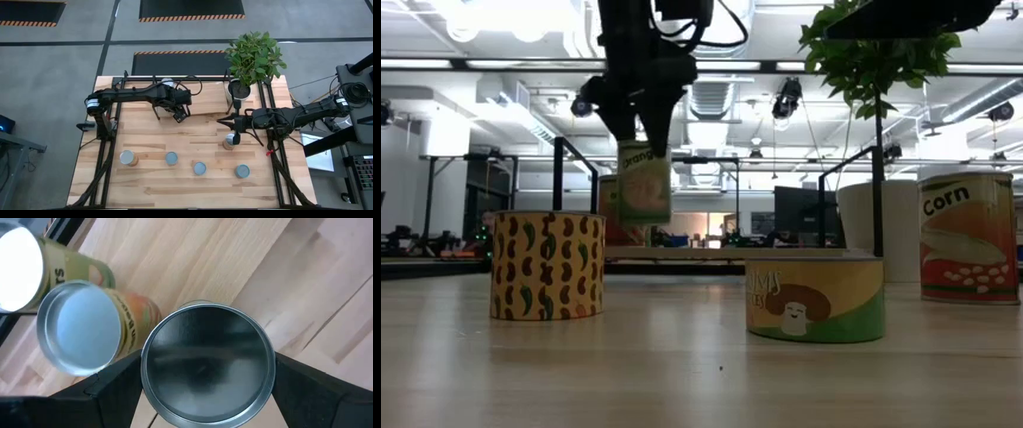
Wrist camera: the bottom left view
sensor-to-held can at pixel (x=208, y=371) distance: 0.095 metres
